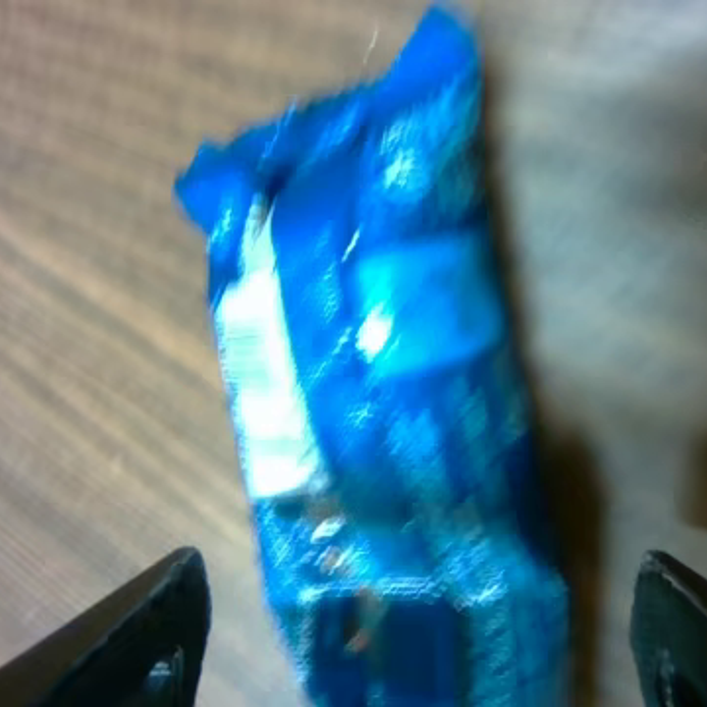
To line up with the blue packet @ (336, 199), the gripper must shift left.
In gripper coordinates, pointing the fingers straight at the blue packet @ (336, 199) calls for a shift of 1.1 centimeters to the left and 5.3 centimeters up.
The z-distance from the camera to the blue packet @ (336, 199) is 8.9 centimeters.
